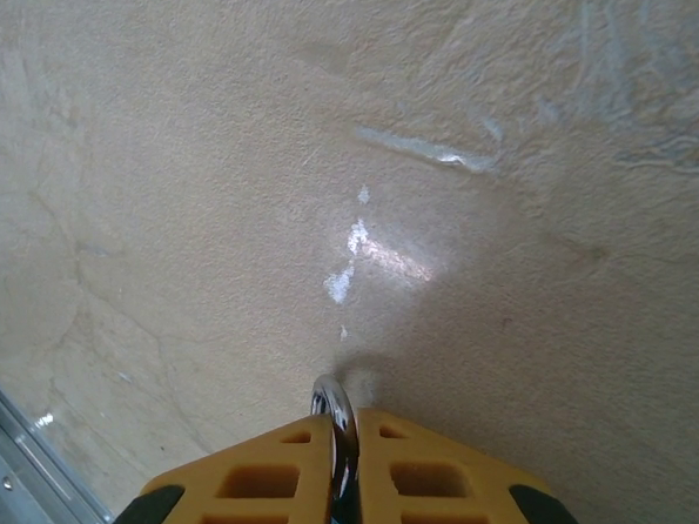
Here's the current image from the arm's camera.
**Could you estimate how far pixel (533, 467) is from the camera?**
80 mm from the camera.

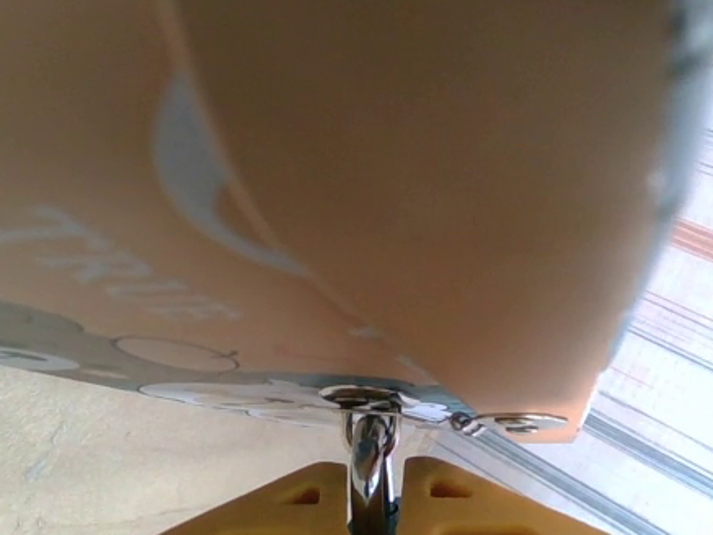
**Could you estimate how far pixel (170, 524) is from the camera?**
268 mm from the camera.

